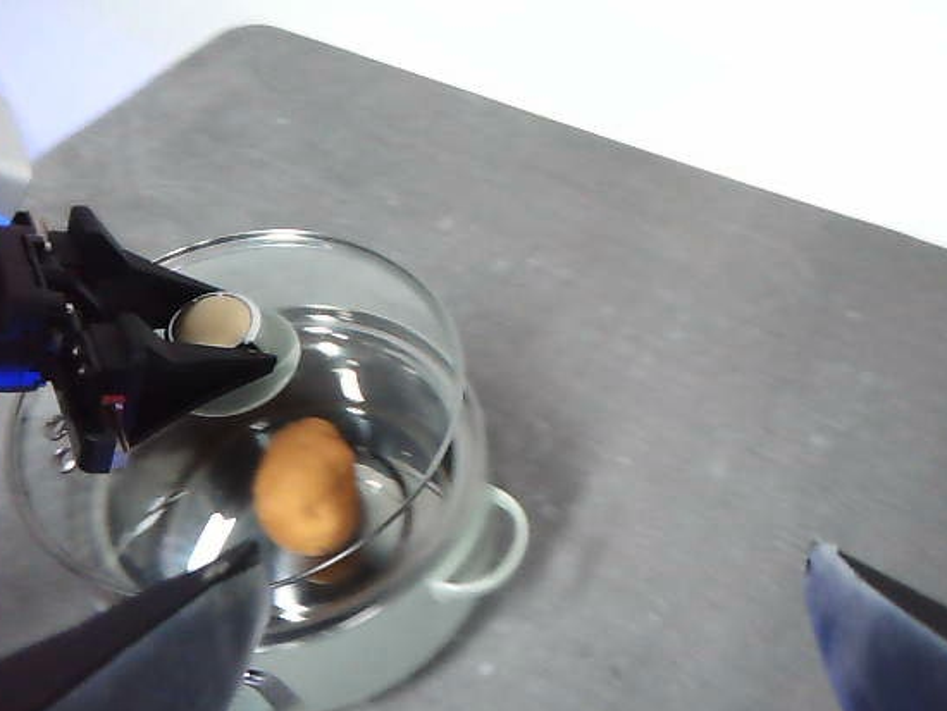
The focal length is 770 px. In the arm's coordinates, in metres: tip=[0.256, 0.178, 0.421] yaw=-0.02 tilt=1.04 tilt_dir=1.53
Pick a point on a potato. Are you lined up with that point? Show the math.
Potato: at (309, 488)
Going straight down, the gripper lands: below the image
Offset right in the image ≈ -0.127 m
Offset up in the image ≈ 0.198 m
Image right, in the arm's axes = (cos(yaw), sin(yaw)) = (cos(-0.02), sin(-0.02)) = (1.000, -0.020)
Image up, in the arm's axes = (-sin(yaw), cos(yaw)) = (0.020, 1.000)
Move = offset right * image right + offset up * image up = -0.127 * (1.000, -0.020) + 0.198 * (0.020, 1.000) = (-0.123, 0.201) m
Goal = tip + move = (0.256, 0.178) + (-0.123, 0.201) = (0.133, 0.379) m
Distance to move = sqrt((-0.123)^2 + 0.201^2) = 0.236 m
Lined up (within 0.02 m)? 0.236 >= 0.02, so no
